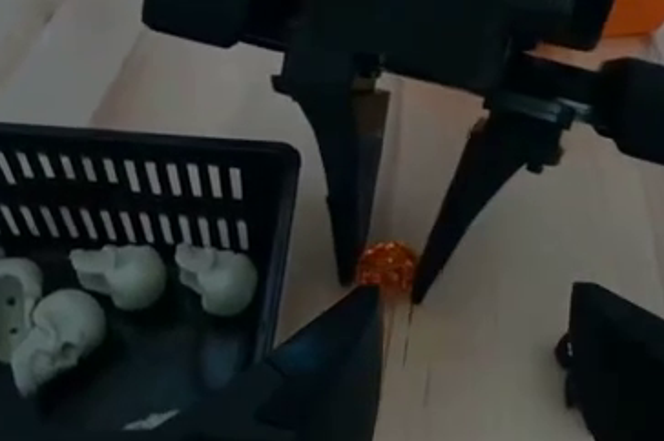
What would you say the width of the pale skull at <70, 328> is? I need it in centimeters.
2.0 cm
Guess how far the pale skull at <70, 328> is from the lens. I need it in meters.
0.186 m
